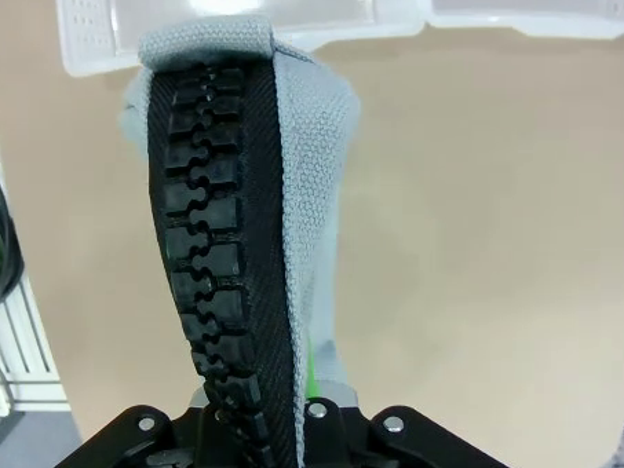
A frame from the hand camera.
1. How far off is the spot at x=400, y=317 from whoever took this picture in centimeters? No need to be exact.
41 cm.
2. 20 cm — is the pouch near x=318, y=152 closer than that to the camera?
Yes.
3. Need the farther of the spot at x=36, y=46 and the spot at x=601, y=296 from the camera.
The spot at x=601, y=296.
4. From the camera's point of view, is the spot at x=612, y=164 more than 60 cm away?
No.
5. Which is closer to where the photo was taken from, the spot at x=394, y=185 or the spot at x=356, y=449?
The spot at x=356, y=449.
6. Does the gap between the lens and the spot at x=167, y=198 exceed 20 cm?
No.
